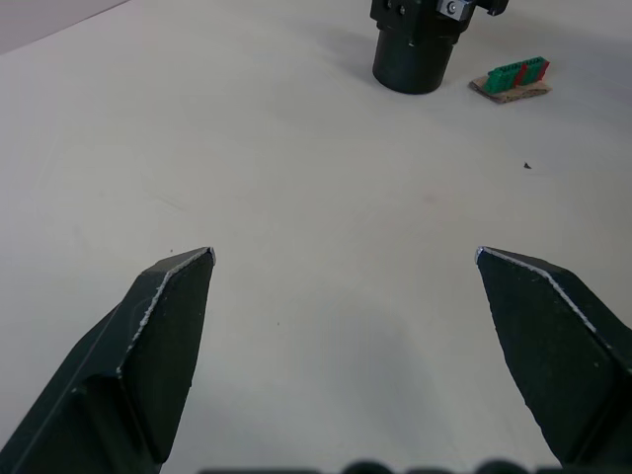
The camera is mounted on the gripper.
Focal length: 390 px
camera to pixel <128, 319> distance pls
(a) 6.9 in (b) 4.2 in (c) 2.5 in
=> (c)
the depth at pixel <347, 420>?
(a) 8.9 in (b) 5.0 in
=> (b)
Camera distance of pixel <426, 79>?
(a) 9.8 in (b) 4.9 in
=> (a)
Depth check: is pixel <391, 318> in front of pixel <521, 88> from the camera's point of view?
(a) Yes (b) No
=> (a)
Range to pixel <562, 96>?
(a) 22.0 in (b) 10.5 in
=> (b)
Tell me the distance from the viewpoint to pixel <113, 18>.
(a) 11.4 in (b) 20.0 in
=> (a)
